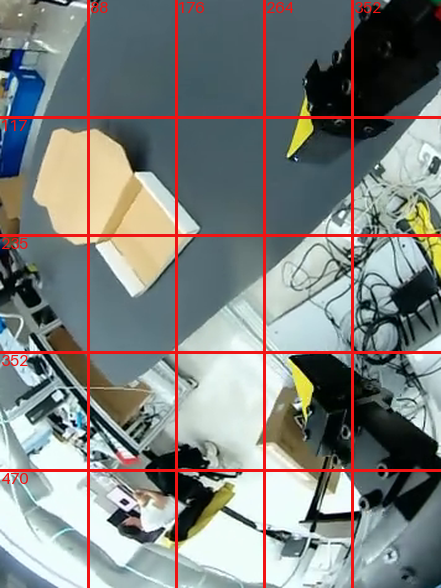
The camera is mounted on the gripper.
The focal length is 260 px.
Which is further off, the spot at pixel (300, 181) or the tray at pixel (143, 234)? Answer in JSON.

{"estimate": "tray at pixel (143, 234)"}

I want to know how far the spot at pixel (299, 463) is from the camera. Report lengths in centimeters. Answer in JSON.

{"estimate_cm": 109.5}

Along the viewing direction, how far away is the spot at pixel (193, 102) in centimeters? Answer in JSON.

{"estimate_cm": 31.9}

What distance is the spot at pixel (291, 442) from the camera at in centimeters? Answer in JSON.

{"estimate_cm": 113.8}

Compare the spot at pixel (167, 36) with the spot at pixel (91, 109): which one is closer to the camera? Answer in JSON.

{"estimate": "spot at pixel (167, 36)"}

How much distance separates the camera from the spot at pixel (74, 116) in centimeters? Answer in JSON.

{"estimate_cm": 42.6}

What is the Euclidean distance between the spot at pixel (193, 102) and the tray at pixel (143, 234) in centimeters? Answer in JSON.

{"estimate_cm": 26.2}

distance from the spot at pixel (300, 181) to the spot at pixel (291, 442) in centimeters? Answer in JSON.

{"estimate_cm": 125.4}

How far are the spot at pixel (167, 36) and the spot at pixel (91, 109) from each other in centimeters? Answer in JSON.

{"estimate_cm": 23.6}

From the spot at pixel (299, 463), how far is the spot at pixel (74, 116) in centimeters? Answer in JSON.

{"estimate_cm": 162.6}

